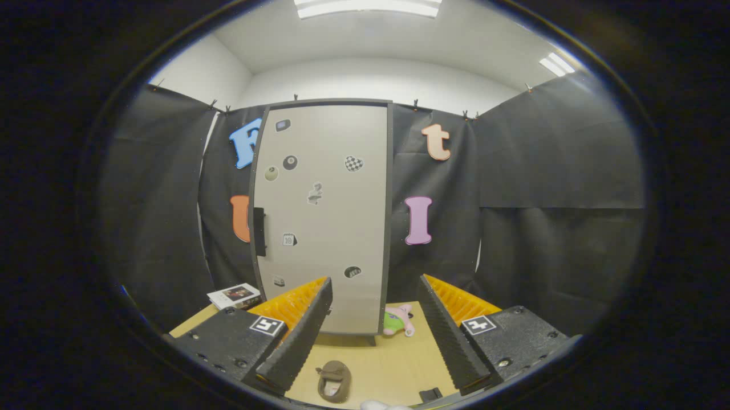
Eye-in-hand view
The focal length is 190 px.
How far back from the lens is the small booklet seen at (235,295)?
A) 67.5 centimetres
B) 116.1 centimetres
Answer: A
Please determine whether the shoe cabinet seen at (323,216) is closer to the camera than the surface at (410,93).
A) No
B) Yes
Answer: B
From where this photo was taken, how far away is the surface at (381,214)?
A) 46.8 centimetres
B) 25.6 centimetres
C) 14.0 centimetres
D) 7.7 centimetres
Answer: A
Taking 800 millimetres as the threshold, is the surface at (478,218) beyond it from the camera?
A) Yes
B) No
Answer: A
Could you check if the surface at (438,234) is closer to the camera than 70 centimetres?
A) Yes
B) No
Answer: B
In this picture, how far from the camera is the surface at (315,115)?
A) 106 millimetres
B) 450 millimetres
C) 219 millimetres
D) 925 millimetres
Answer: B
